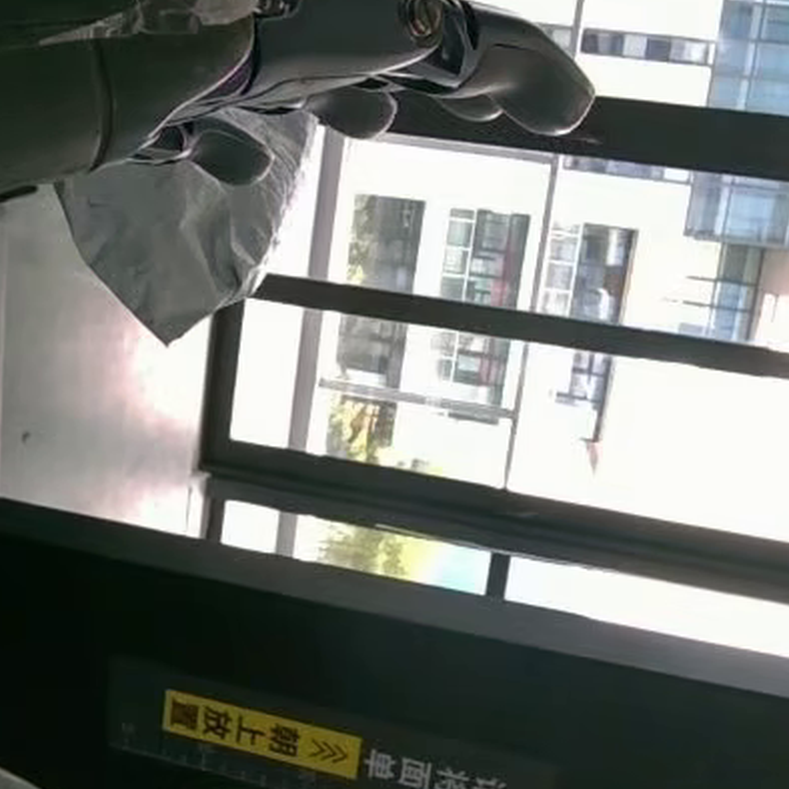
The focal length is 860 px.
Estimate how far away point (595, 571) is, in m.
1.939
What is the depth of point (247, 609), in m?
0.342
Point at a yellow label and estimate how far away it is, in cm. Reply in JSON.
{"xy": [223, 723], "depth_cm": 34.9}
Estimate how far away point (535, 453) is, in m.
1.962
